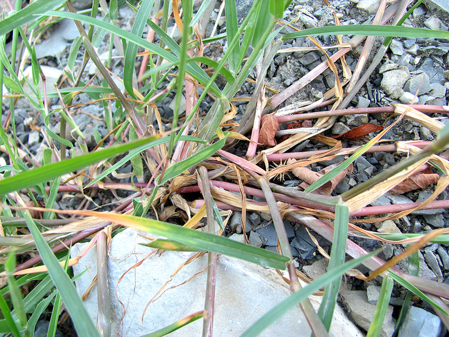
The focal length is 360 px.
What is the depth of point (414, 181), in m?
0.218
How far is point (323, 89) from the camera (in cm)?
25.8
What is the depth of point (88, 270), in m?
0.228
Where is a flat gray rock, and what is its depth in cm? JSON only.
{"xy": [395, 82], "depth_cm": 24.5}
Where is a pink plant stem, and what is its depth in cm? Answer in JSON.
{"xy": [342, 150], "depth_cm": 23.2}
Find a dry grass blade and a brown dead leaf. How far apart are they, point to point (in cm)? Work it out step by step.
Dry grass blade: at (418, 117), depth ~ 22.6 cm
Brown dead leaf: at (316, 175), depth ~ 22.2 cm
Gap in the image plane ~ 7.5 cm
Depth gap = 22.6 - 22.2 = 0.4 cm
Total distance = sqrt(gap in the image plane**2 + depth gap**2) = sqrt(7.5**2 + 0.4**2) = 7.5 cm
